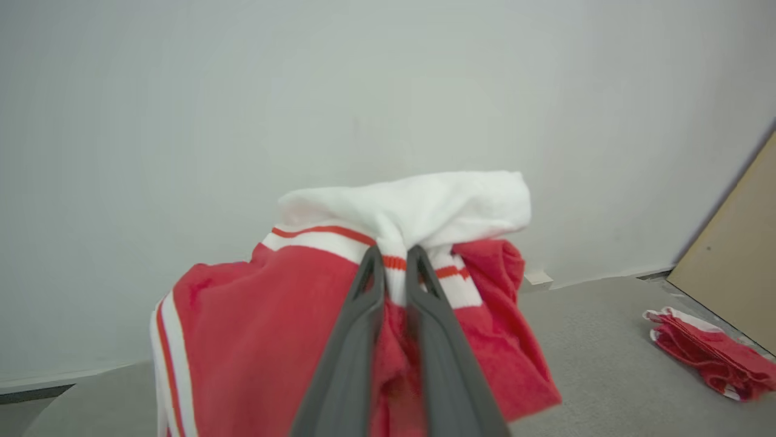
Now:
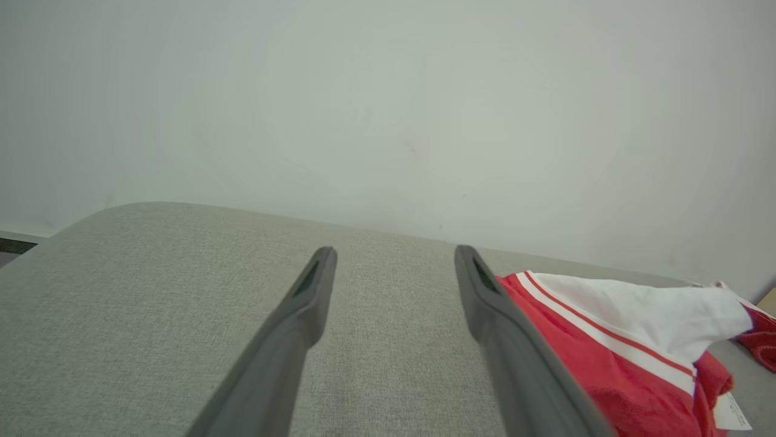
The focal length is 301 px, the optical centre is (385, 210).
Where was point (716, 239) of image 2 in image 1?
[666, 227]
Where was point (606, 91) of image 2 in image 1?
[562, 127]
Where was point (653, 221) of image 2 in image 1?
[611, 227]
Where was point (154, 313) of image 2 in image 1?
out of view
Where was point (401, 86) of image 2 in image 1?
[356, 164]
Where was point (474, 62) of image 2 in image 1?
[430, 126]
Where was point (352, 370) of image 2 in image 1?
out of view
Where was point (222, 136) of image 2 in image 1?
[162, 252]
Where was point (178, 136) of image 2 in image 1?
[110, 263]
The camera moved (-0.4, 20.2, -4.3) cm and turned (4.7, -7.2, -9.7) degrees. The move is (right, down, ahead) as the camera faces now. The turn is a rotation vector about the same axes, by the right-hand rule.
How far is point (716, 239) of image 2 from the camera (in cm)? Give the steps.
Same point in image 1: (666, 227)
Lens distortion: too large to triangulate
Depth by eye ≈ 84.2 cm
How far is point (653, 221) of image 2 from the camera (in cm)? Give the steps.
Same point in image 1: (611, 227)
Lens distortion: too large to triangulate
Depth by eye ≈ 78.6 cm
